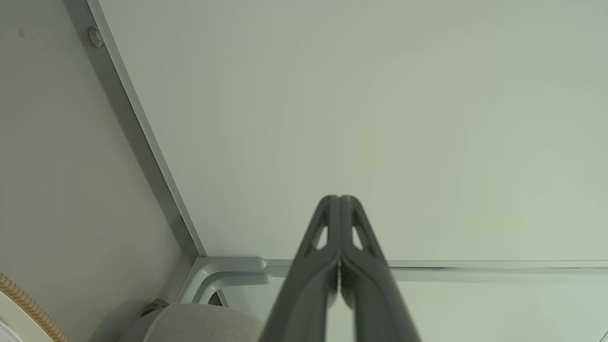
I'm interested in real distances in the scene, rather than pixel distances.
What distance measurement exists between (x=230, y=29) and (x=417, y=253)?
2.095ft

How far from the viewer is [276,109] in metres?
0.639

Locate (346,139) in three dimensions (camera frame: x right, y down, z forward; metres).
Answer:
(0.085, -0.062, 0.655)

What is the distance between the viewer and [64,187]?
0.594 metres

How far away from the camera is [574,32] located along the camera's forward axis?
485 millimetres

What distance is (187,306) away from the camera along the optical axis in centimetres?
68.2

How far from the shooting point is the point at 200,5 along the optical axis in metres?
0.554

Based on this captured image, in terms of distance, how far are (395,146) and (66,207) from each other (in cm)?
59.8

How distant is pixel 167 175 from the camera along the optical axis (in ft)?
2.513

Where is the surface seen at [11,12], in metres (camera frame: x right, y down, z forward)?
(-0.428, -0.233, 0.513)

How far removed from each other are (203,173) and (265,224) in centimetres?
18.8

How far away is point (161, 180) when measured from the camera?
0.859 m

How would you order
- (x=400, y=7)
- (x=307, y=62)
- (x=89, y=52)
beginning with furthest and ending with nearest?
(x=89, y=52) → (x=307, y=62) → (x=400, y=7)

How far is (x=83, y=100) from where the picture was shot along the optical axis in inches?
25.22

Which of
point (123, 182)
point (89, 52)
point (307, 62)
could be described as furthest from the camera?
point (123, 182)

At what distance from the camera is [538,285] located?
799 millimetres

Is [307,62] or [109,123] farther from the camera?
[109,123]

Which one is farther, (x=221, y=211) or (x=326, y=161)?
(x=221, y=211)

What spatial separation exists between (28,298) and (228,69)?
0.431 meters

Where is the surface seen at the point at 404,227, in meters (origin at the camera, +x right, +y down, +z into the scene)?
(0.235, 0.130, 0.765)

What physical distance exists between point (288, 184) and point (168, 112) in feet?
0.906

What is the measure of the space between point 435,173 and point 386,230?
0.616ft

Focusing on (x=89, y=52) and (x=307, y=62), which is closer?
(x=307, y=62)
